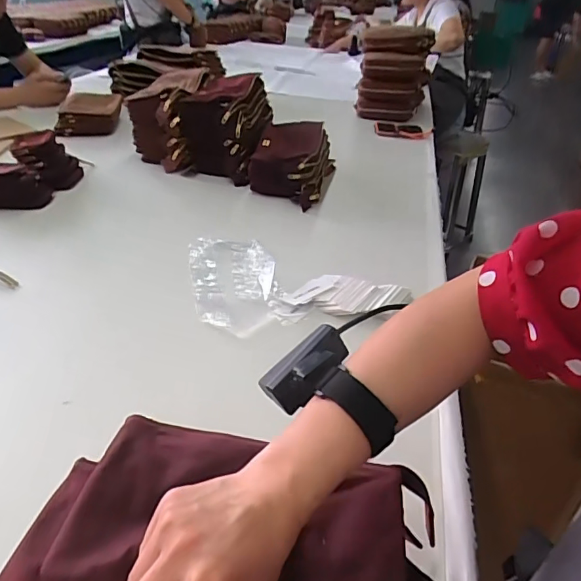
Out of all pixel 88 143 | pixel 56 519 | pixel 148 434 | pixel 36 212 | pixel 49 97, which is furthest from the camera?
pixel 49 97

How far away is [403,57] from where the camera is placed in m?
1.714

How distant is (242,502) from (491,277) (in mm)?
217

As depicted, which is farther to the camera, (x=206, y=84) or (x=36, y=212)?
(x=206, y=84)

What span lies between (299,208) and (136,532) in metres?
0.809

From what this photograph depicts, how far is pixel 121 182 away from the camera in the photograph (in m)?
1.149

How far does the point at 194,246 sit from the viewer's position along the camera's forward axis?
0.870 metres

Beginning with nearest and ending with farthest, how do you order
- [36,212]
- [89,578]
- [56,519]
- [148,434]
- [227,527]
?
1. [227,527]
2. [89,578]
3. [56,519]
4. [148,434]
5. [36,212]

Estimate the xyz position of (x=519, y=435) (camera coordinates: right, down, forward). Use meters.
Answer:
(0.535, 0.337, 1.164)

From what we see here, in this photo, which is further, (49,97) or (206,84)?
(49,97)

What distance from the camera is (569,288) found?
0.300 m

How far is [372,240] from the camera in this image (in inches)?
43.27

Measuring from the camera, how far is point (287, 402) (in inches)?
14.53

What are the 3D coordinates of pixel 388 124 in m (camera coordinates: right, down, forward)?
(0.318, -0.537, 1.617)

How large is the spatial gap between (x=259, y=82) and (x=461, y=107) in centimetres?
178.1

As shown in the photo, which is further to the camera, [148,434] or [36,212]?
[36,212]

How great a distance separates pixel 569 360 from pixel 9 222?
3.163ft

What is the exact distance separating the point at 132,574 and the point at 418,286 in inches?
38.66

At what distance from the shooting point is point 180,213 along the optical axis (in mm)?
1110

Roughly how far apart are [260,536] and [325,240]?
83.3 centimetres

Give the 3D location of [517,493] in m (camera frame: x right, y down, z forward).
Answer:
(0.527, 0.472, 1.160)

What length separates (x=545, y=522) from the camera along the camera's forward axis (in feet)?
3.732

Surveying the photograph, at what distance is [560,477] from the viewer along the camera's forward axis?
3.729 feet
